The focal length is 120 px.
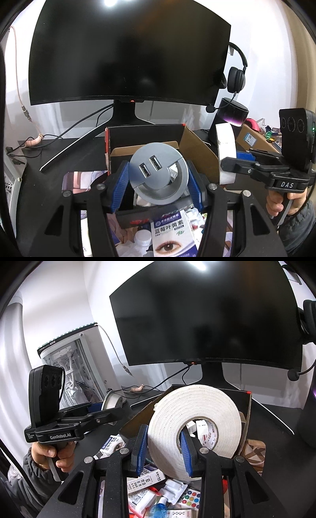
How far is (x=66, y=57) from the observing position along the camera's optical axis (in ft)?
0.60

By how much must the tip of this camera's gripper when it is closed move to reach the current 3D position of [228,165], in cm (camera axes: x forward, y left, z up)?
(0.6, -9.6, -1.0)

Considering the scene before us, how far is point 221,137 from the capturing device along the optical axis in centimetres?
14.7

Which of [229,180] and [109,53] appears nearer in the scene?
[229,180]

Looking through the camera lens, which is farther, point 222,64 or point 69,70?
point 222,64

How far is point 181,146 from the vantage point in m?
0.40

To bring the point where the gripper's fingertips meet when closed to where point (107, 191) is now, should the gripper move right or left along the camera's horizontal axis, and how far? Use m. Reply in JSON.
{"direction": "left", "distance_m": 0.034}

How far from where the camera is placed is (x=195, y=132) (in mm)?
572

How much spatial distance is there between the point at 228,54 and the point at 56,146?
894 mm

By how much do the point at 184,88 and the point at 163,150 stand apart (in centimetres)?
29.8

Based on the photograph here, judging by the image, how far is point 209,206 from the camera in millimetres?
61

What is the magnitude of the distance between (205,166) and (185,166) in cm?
23.0

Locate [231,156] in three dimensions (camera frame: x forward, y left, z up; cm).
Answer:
(13.7, -9.8, -3.3)

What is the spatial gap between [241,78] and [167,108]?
0.41m

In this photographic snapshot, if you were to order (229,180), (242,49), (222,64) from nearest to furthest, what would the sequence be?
1. (229,180)
2. (222,64)
3. (242,49)

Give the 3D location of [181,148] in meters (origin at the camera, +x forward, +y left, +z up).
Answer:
(0.397, -0.080, -0.053)

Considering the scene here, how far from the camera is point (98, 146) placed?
372 mm

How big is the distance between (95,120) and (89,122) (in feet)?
0.10

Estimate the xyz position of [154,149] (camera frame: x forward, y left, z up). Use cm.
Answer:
(10.7, 0.3, -1.6)

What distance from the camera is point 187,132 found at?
1.192ft

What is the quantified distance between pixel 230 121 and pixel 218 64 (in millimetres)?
224

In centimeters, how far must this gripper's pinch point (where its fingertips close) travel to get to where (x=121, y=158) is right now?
23.3

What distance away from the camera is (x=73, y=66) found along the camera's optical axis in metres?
0.20

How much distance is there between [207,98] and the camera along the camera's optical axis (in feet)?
1.32

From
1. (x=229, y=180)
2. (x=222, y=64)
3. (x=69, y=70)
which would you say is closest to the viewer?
(x=229, y=180)

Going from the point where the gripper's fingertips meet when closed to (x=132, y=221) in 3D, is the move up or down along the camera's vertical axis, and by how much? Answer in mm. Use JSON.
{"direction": "down", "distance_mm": 107}

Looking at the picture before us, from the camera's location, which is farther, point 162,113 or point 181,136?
point 162,113
